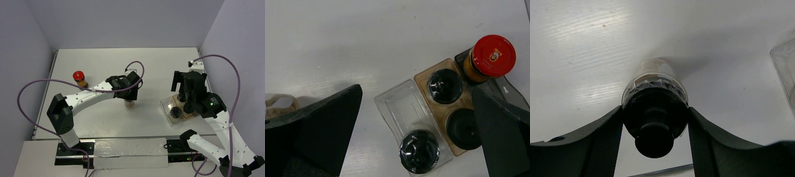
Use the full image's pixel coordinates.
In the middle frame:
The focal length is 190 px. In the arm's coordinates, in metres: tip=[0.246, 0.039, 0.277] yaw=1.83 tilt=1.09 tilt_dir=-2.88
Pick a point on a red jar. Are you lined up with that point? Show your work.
Red jar: at (492, 58)
Going straight down, the gripper lands at: (423, 101)
Gap right in the image ~ 0.105 m
Gap up in the image ~ 0.058 m
Image right, in the arm's axes = (cos(yaw), sin(yaw)) = (cos(1.83), sin(1.83)) = (-0.256, 0.967)
Image up, in the arm's axes = (-sin(yaw), cos(yaw)) = (-0.967, -0.256)
Move = gap right * image right + gap up * image up = 0.105 * (-0.256, 0.967) + 0.058 * (-0.967, -0.256) = (-0.083, 0.087) m
Goal = tip + move = (0.246, 0.039) + (-0.083, 0.087) = (0.163, 0.126) m
Distance to move = sqrt((-0.083)**2 + 0.087**2) = 0.120 m
Lined up (within 0.02 m)? 0.120 >= 0.02, so no
